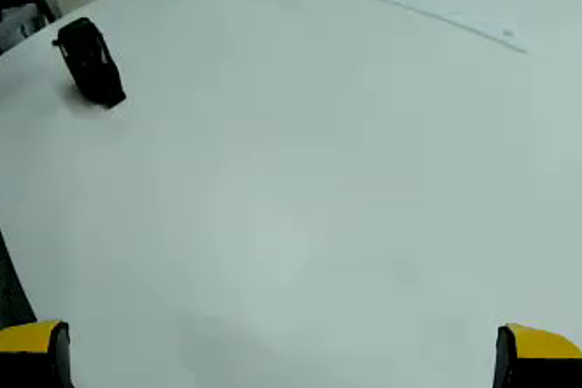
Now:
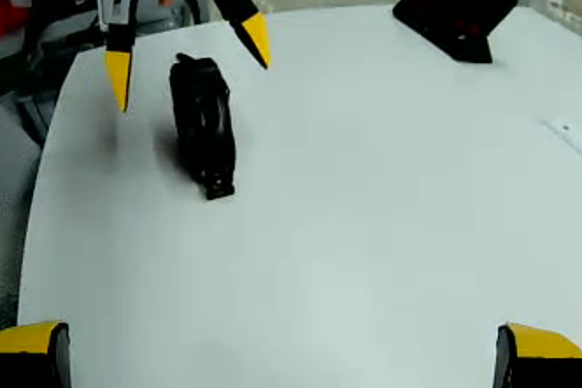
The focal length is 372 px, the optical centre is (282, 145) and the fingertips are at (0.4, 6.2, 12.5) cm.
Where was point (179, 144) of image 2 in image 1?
[77, 84]
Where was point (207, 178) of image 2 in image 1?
[104, 97]
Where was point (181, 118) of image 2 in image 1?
[74, 59]
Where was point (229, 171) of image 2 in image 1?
[118, 84]
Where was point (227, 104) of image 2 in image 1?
[103, 41]
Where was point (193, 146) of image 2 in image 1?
[87, 78]
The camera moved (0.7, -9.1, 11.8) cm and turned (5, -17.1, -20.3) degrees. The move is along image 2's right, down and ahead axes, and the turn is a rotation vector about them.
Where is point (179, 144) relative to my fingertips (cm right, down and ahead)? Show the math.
Match in image 1: (77, 84)
Lens distortion: too large to triangulate
Depth ~ 32.2 cm
Right of the camera ~ -9.2 cm
Down from the camera ~ 0.0 cm
From the fingertips = (right, down, depth) - fingertips = (-9.2, 0.0, 32.2) - (0.4, 6.2, 12.5) = (-9.6, -6.2, 19.7) cm
Would closing now pinch that exact spot? no
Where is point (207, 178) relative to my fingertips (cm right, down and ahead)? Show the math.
Match in image 1: (104, 97)
Lens distortion: too large to triangulate
Depth ~ 29.4 cm
Right of the camera = (x - centre x) * depth / focal length = (207 - 282) * 29.4 / 372 = -5.9 cm
Down from the camera = (y - centre y) * depth / focal length = (178 - 145) * 29.4 / 372 = 2.6 cm
From the fingertips = (right, down, depth) - fingertips = (-5.9, 2.6, 29.4) - (0.4, 6.2, 12.5) = (-6.3, -3.6, 16.9) cm
Would closing now pinch that exact spot? no
